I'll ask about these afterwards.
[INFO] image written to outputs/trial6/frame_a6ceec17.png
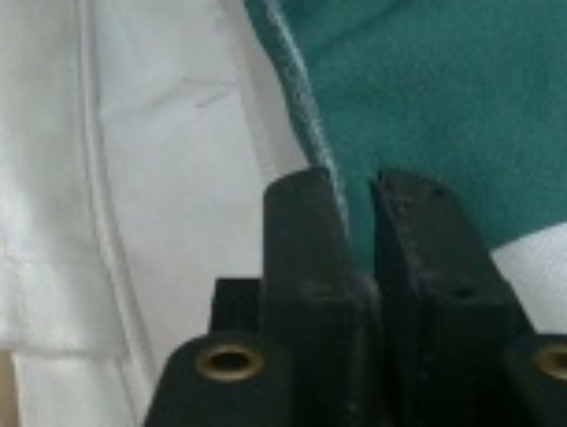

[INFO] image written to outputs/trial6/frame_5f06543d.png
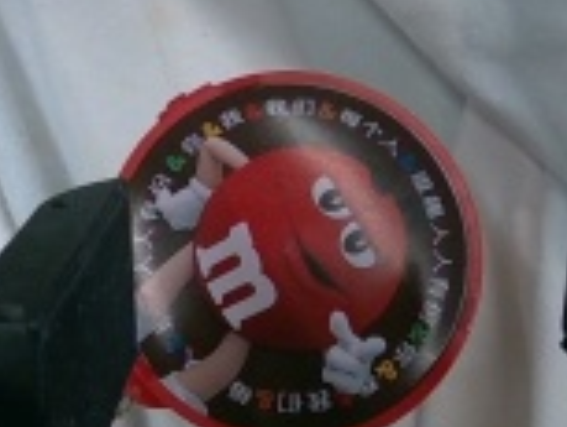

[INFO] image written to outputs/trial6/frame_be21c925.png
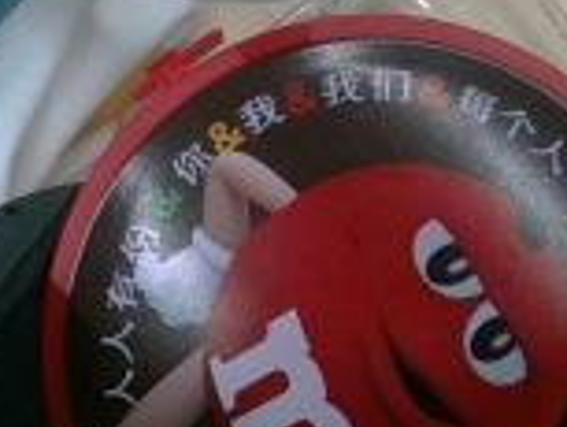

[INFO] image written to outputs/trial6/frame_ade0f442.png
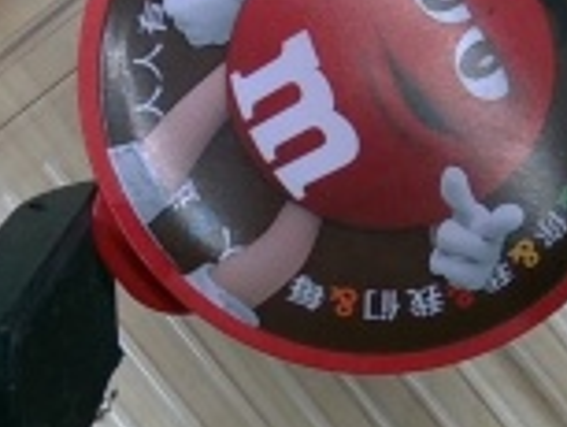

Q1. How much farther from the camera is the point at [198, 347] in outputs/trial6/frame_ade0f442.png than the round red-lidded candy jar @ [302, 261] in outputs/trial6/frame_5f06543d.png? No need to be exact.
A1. 3cm.

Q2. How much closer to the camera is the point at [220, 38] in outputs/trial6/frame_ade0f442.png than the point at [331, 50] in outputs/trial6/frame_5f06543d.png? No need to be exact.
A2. 14cm.

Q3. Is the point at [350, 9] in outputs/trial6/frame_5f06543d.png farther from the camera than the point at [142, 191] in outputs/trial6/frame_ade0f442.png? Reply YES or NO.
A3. YES.

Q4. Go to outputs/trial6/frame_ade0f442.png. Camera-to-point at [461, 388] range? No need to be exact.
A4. 17cm.

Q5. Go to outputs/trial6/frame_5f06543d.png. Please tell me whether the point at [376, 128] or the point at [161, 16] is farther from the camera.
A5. The point at [161, 16].

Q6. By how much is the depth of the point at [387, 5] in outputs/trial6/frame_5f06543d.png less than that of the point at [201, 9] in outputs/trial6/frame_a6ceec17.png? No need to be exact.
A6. 5cm.

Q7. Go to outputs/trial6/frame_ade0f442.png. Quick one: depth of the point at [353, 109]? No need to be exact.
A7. 8cm.

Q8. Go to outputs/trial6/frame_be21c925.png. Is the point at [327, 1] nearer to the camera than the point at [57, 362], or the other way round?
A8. The point at [57, 362].

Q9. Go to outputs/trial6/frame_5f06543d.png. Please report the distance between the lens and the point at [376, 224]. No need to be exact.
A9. 13cm.

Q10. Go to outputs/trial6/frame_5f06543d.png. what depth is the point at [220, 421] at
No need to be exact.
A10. 13cm.

